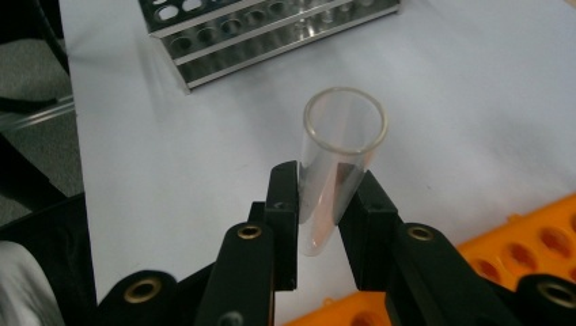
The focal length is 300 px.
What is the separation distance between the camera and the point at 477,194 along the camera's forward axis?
0.725 feet

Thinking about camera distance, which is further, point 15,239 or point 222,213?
point 15,239

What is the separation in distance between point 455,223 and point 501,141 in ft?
0.28

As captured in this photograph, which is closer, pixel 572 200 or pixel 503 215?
pixel 572 200

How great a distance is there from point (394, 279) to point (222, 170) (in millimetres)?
195

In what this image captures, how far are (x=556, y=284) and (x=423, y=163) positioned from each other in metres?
0.19

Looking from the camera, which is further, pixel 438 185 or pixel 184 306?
pixel 438 185

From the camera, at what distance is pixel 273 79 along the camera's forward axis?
28.7 centimetres

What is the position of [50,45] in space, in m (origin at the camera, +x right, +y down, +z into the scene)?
(-0.243, -0.121, 0.301)

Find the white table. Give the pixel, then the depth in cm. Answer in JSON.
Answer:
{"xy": [476, 102], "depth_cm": 25.8}

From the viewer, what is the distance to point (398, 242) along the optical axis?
0.07 metres

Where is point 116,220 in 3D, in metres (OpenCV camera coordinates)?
(-0.137, 0.046, 0.235)

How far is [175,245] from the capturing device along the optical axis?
0.22m

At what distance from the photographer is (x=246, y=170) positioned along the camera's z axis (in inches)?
9.70

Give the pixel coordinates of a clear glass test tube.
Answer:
[340,154]

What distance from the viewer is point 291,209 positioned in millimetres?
73

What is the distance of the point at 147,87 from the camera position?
29.5 centimetres

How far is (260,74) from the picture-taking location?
292mm

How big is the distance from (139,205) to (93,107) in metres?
0.12

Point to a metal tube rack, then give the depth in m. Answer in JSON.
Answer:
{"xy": [272, 34], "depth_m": 0.285}
